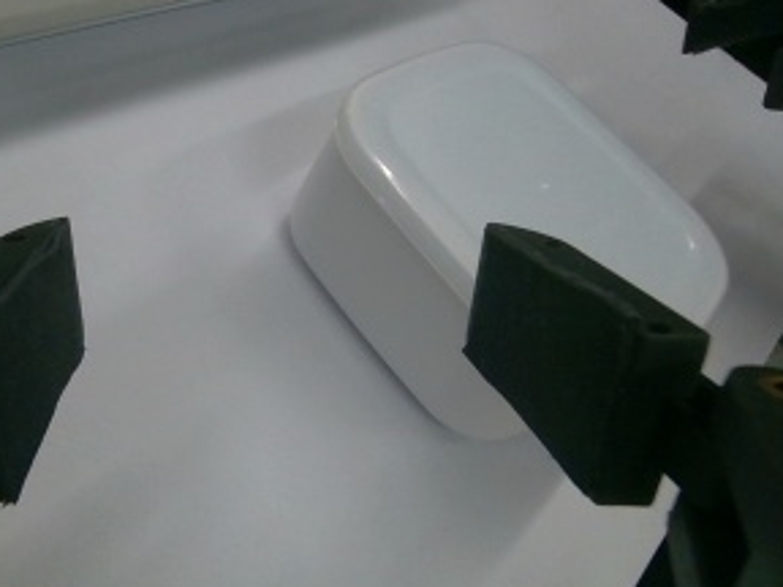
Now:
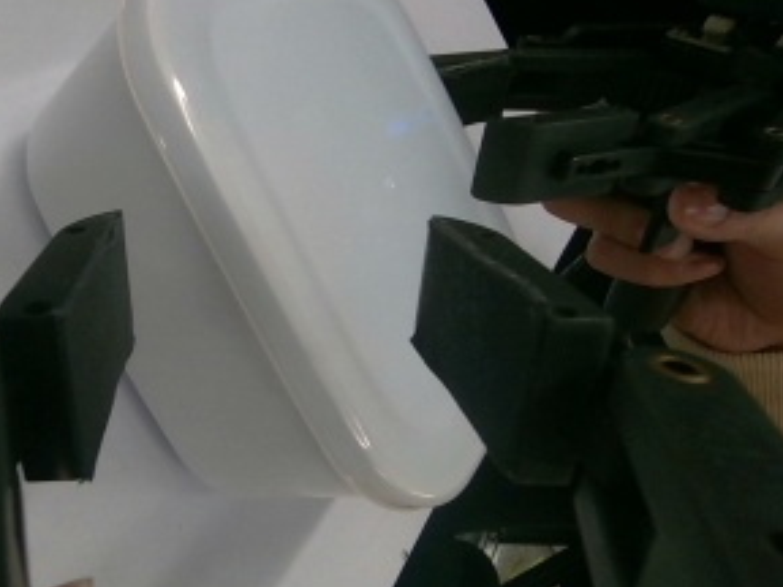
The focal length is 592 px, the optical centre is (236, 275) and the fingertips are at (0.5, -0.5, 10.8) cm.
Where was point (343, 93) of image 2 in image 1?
[499, 134]
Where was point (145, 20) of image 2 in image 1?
[350, 125]
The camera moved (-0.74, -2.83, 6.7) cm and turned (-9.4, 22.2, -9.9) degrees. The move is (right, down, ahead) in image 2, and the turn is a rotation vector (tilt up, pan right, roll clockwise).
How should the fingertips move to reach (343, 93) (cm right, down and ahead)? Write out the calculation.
Same point in image 1: (499, 134)
Lens distortion: small
With the camera's turn undone = (499, 134) rotated by (9.4, -22.2, 9.9) degrees = (288, 72)
Parallax in x = 288 - 343 = -55 px
Pixels from centre = 288 - 236 = 52 px
Depth = (focal length * move right - pixels from centre * move ahead) / parallax = (592 * (-0.74) - 52 * 6.7) / (-55) = (-438.08 - 348.4) / (-55) = -786.48 / (-55) = 14.3 cm
Right of the camera = (x - centre x) * depth / focal length = (343 - 236) * 14.3 / 592 = 2.6 cm
Down from the camera = (y - centre y) * depth / focal length = (93 - 275) * 14.3 / 592 = -4.4 cm
From the fingertips = (right, down, depth) - fingertips = (2.6, -4.4, 14.3) - (0.5, -0.5, 10.8) = (2.1, -3.9, 3.5) cm
Would the fingertips close on that exact spot? no
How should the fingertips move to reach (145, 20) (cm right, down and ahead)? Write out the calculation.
Same point in image 1: (350, 125)
Lens distortion: small
With the camera's turn undone = (350, 125) rotated by (9.4, -22.2, 9.9) degrees = (153, 20)
Parallax in x = 153 - 145 = 8 px, too small to triangulate
Estimated depth ~ 10.0 cm
Right of the camera = (x - centre x) * depth / focal length = (145 - 236) * 10.0 / 592 = -1.5 cm
Down from the camera = (y - centre y) * depth / focal length = (20 - 275) * 10.0 / 592 = -4.3 cm
From the fingertips = (right, down, depth) - fingertips = (-1.5, -4.3, 10.0) - (0.5, -0.5, 10.8) = (-2.0, -3.8, -0.8) cm
Would the fingertips close on that exact spot? no
